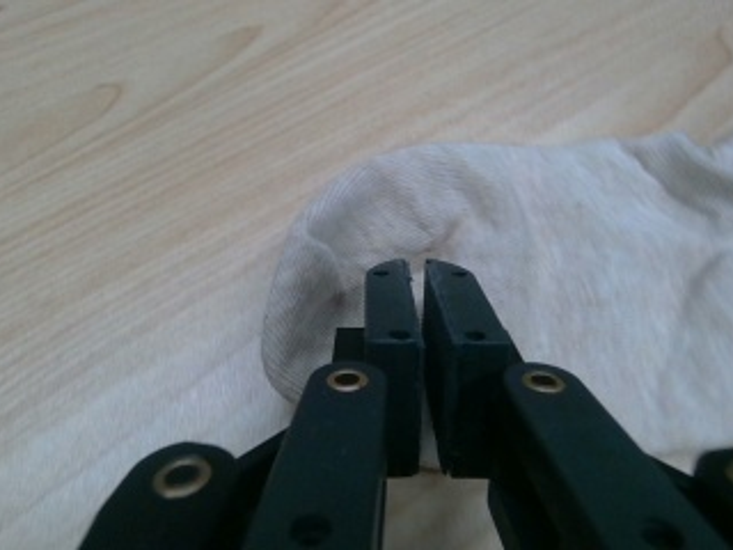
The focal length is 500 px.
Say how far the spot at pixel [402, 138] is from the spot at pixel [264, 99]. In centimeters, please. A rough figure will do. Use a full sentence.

The distance separating the spot at pixel [402, 138] and the spot at pixel [264, 99] is roughly 4 cm.

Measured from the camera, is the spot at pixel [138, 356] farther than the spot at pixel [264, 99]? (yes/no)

No.

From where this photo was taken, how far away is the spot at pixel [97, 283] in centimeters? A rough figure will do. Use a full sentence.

In camera coordinates, the spot at pixel [97, 283] has a depth of 12 cm.

